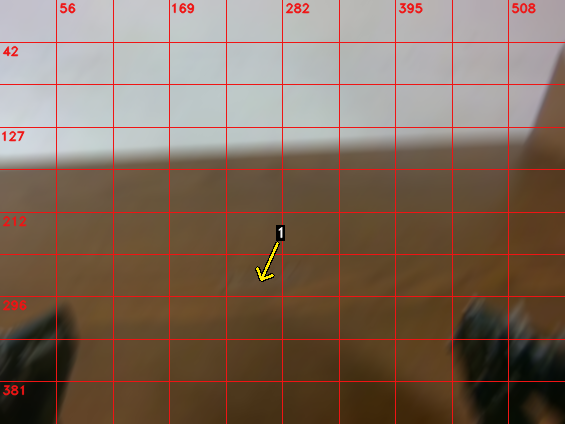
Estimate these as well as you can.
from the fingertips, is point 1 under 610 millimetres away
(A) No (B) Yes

B

